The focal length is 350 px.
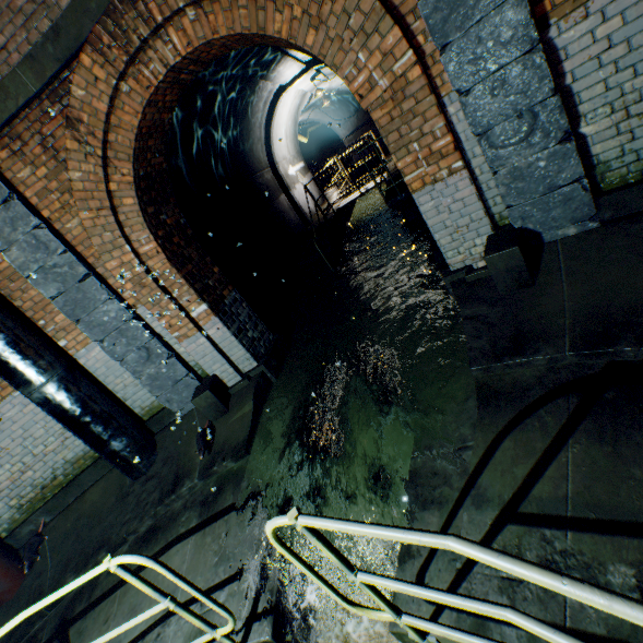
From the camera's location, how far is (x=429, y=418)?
10.8ft

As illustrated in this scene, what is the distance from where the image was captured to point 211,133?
25.0 ft

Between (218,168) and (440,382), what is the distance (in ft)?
23.6

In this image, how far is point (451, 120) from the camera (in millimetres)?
3357

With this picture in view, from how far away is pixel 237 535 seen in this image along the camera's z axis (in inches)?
136

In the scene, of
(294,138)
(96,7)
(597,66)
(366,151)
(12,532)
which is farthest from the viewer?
(366,151)

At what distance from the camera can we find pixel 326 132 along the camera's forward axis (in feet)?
97.9

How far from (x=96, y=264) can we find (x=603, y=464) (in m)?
5.77

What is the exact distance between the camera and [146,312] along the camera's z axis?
16.9ft

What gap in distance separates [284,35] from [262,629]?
521 centimetres

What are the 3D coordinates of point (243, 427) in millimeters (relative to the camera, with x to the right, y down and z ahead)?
(-1054, 1448, 4801)

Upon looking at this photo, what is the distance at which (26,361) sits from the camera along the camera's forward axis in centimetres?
448

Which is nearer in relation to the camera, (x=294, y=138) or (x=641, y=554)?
(x=641, y=554)

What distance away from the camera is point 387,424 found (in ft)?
12.3

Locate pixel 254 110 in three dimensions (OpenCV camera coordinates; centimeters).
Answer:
(-182, -580, 962)

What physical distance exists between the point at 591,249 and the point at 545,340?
1.01m

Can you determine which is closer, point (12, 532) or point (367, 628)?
point (367, 628)

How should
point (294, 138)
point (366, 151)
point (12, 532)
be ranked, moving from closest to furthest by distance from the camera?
point (12, 532)
point (294, 138)
point (366, 151)

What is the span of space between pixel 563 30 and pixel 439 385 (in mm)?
3093

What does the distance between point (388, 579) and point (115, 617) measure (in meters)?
3.54

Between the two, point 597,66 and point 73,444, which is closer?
point 597,66

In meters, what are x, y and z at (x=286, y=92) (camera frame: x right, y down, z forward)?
(-1.03, -6.85, 10.43)

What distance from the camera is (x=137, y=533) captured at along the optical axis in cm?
451
